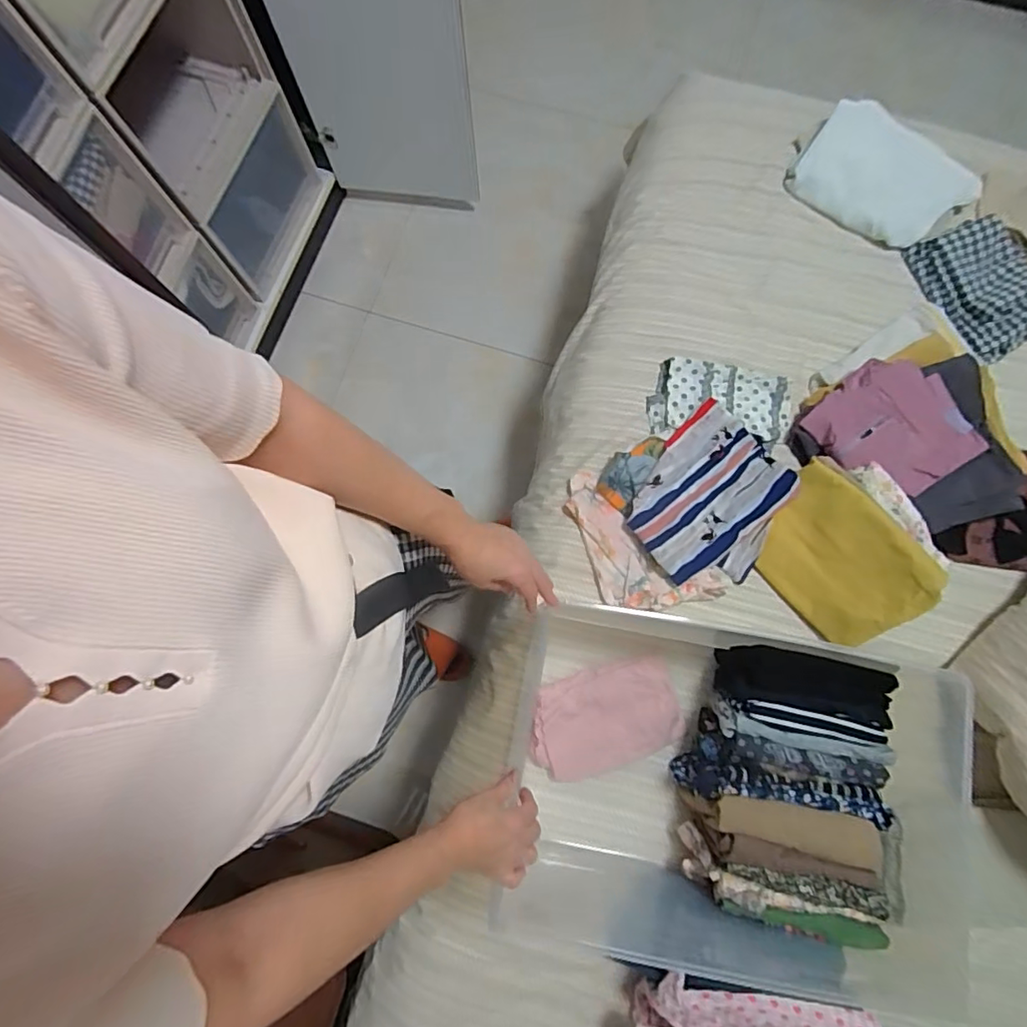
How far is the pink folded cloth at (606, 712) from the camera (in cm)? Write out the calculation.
Endpoints: (530, 743), (676, 695)
True size ≈ 23.5 cm
Size in pixels = sqrt((676 - 530)^2 + (743 - 695)^2) = 154 px
Focal length ≈ 550 px
Distance = focal length * true size / size in pixels = 550 * 23.5 / 154 = 83.9 cm
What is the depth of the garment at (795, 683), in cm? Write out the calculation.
Endpoints: (715, 666), (890, 700)
True size ≈ 25.9 cm
Size in pixels = sqrt((890 - 715)^2 + (700 - 666)^2) = 178 px
Distance = focal length * true size / size in pixels = 550 * 25.9 / 178 = 80.0 cm
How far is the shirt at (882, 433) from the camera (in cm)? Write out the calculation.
Endpoints: (850, 373), (932, 486)
True size ≈ 22.5 cm
Size in pixels = sqrt((932 - 850)^2 + (486 - 373)^2) = 140 px
Distance = focal length * true size / size in pixels = 550 * 22.5 / 140 = 88.4 cm
